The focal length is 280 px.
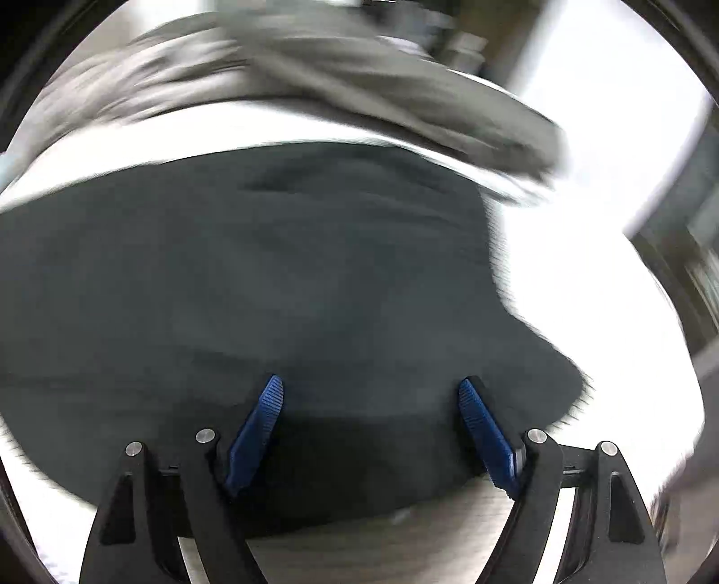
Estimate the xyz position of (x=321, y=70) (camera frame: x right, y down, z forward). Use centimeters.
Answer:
(-7.0, -35.9, 31.1)

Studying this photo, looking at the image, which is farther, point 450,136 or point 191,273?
point 450,136

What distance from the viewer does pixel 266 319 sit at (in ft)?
0.458

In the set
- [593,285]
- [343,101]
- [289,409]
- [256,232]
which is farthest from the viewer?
[343,101]

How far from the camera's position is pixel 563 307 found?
23.1 cm

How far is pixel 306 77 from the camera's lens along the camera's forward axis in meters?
0.325

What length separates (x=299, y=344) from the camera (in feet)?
0.443

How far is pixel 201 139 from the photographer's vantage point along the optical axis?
0.309m

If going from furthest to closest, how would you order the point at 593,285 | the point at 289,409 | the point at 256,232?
the point at 593,285 > the point at 256,232 > the point at 289,409

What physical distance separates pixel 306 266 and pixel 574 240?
0.395 m

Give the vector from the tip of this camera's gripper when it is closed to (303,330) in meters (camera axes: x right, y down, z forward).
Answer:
(-0.034, -0.022, 0.010)

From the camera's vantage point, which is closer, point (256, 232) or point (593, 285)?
point (256, 232)

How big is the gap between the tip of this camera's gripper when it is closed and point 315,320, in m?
0.042

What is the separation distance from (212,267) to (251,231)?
38 mm

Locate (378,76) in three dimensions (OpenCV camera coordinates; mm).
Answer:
(16, -332, 306)

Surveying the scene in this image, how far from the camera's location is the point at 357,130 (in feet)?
1.294

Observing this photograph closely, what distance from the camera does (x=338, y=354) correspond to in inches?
5.34

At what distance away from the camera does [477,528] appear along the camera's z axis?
4.19 inches

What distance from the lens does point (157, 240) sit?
15.7 centimetres

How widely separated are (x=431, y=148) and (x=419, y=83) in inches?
4.36

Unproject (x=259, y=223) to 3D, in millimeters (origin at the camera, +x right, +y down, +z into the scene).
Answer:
(-75, -55, 177)

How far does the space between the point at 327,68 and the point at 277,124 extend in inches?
4.89

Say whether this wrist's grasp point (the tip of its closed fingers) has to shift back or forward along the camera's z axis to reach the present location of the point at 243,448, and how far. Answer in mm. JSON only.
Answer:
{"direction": "back", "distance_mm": 58}

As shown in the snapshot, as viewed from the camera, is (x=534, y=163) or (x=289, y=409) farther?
(x=534, y=163)

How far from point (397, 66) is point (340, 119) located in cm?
14.4

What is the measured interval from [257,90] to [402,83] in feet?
1.090

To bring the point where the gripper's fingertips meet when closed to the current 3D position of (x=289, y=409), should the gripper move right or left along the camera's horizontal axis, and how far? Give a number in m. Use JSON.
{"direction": "left", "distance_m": 0.037}
